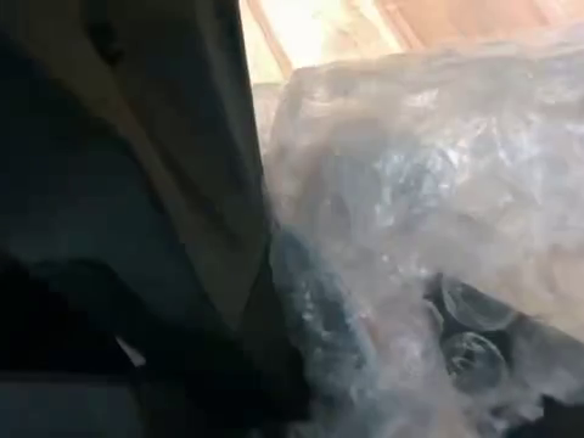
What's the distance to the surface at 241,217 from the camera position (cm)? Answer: 5.3 cm
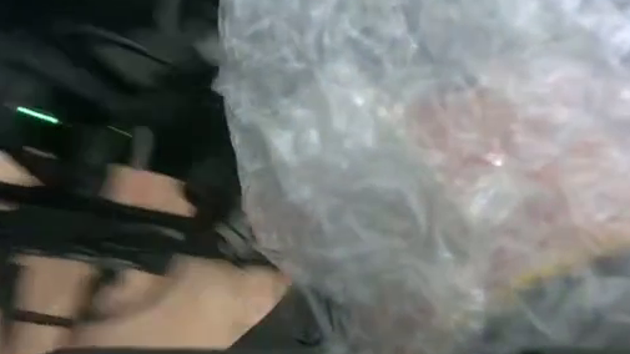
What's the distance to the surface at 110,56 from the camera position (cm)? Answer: 35.8 cm
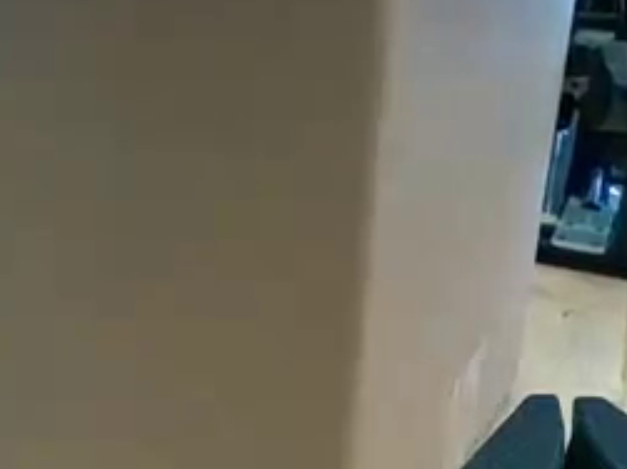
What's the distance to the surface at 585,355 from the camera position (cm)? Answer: 52.0 cm
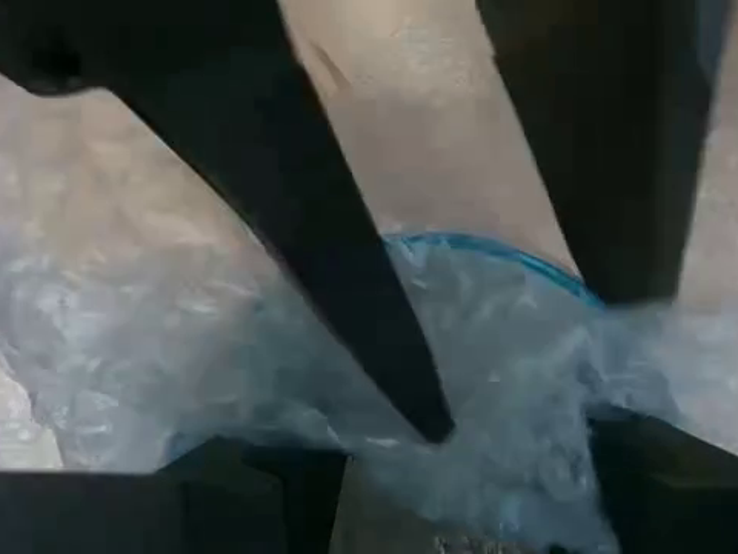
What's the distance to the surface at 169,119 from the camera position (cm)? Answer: 6.5 cm
